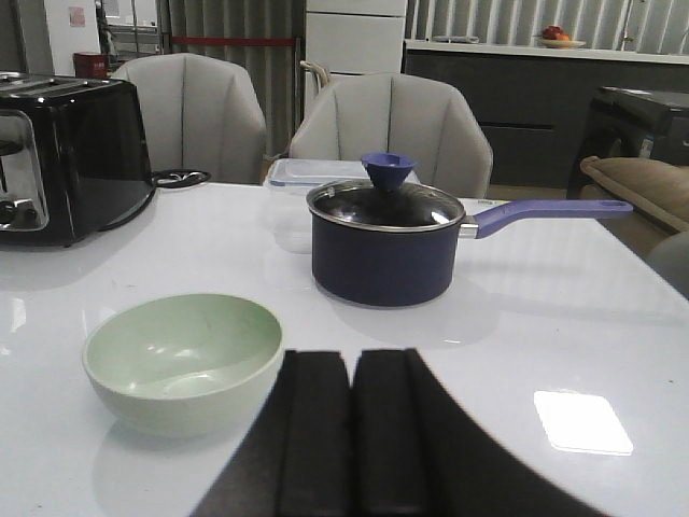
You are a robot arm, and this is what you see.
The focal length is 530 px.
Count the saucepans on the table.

There is one saucepan on the table.

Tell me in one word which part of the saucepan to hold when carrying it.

Handle

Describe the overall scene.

A white table holds a pale green bowl, a dark blue saucepan with a glass lid and a black toaster, with a dark gripper reaching in from the bottom. Behind the table are light upholstered chairs and a counter with a dish of red fruit on it.

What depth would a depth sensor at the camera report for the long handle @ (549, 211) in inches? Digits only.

22.5

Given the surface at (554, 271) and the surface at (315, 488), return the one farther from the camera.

surface at (554, 271)

